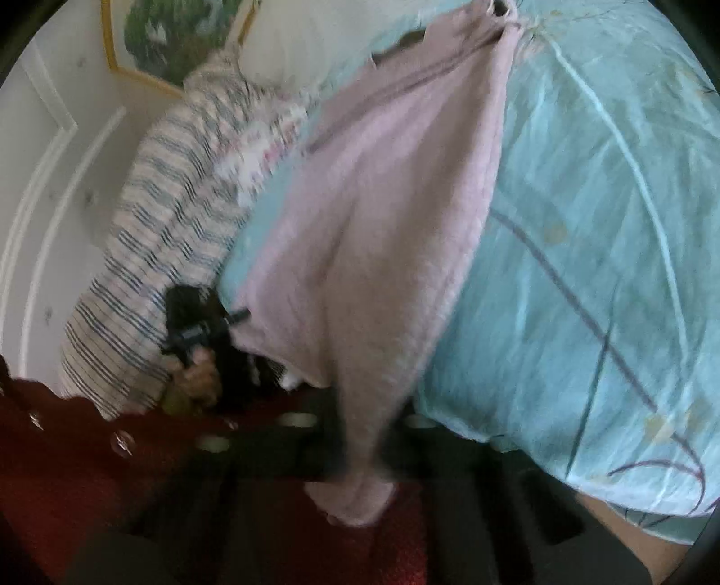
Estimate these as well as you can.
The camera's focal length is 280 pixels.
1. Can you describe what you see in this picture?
I see a pink garment being held by my gripper over a bed with a light blue patterned cover, with striped fabric and a framed picture in the background.
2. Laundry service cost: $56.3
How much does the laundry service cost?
$56.3
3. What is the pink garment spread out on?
A bed with a blue cover
4. How far apart, point to point, are the plaid cloth at column 157, row 224 and the surface at column 228, row 278? I need it in inches. Round it. Digits only.
11
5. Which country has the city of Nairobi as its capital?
Nairobi is the capital of Kenya.
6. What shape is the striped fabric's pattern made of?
It is made of dark lines or bands running across a pale background.
